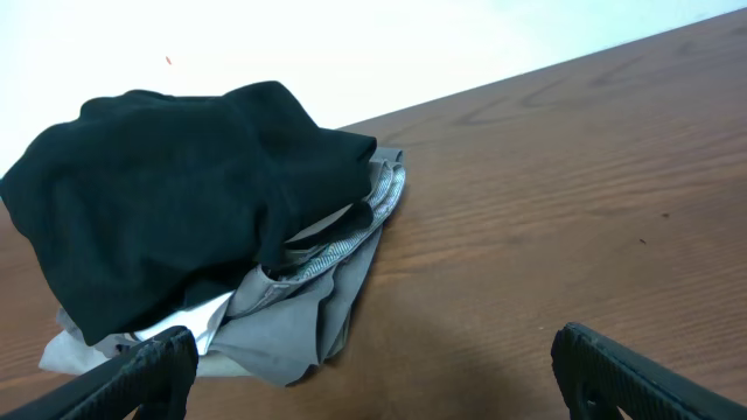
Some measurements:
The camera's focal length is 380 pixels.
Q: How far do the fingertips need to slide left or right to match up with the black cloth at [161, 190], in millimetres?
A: left: 117 mm
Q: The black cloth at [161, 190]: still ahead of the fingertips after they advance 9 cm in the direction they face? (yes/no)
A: yes
